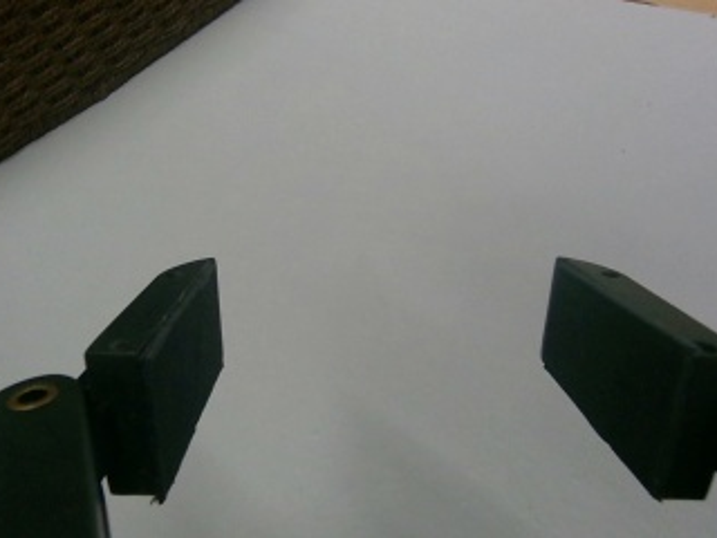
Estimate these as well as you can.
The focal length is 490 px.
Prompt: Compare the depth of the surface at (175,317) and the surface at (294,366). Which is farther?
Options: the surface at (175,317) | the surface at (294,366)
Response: the surface at (294,366)

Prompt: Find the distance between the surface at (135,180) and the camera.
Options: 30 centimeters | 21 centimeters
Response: 30 centimeters

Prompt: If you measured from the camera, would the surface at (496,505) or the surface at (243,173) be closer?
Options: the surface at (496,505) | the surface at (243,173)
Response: the surface at (496,505)

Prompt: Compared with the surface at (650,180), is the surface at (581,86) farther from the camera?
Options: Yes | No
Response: Yes

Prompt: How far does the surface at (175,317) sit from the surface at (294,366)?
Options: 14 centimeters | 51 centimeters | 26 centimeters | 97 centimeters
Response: 14 centimeters

